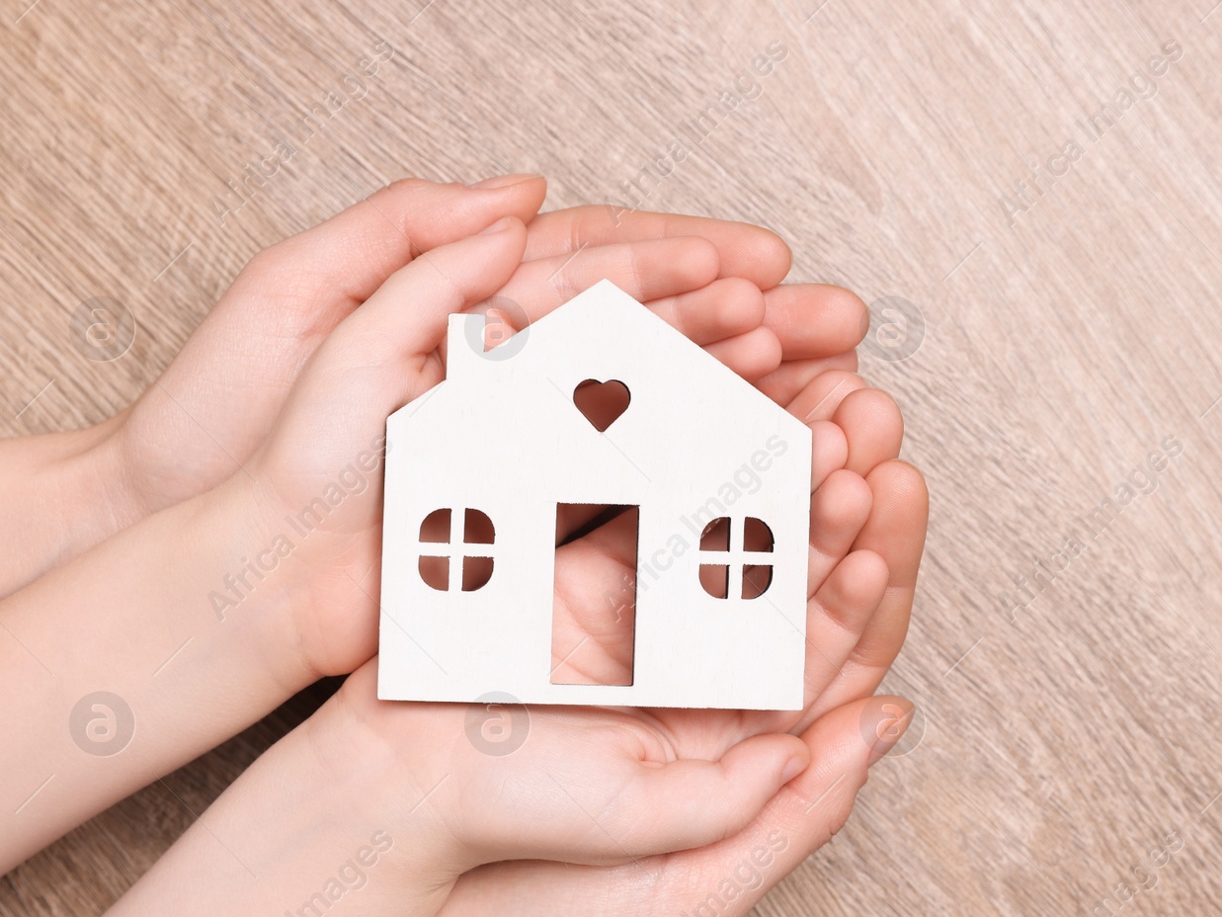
Input: open gripper how much for the rectangular door cutout near column 595, row 595?
Output: About 0.019 meters
Input: Before I go further, how long is the rectangular door cutout near column 595, row 595?
Output: About 0.041 meters
Input: If I'm looking through this camera, how far away is the rectangular door cutout near column 595, row 595?
Output: About 0.346 meters
